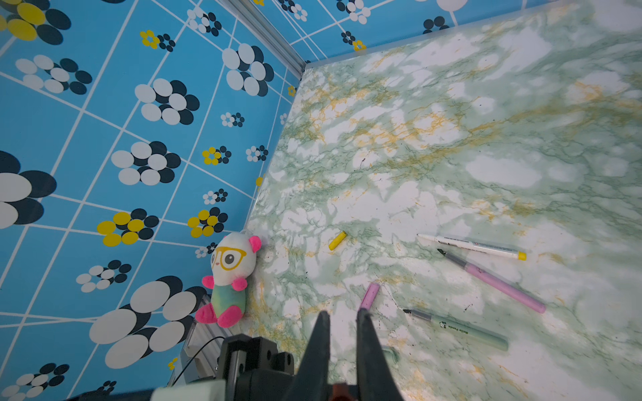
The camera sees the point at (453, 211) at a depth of 0.326 m.
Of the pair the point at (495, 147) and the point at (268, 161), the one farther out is the point at (268, 161).
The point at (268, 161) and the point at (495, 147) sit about 0.598 m from each other.
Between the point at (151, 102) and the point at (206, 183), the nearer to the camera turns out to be the point at (151, 102).
